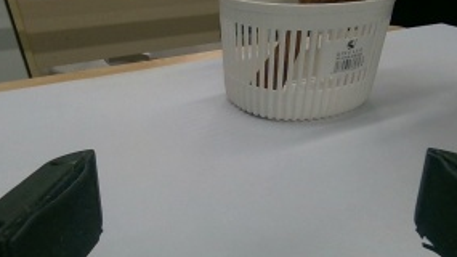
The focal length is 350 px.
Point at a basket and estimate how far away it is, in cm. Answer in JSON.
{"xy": [300, 48], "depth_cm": 27.4}
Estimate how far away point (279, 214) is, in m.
0.21
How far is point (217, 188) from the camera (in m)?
0.24
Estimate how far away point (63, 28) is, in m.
1.31
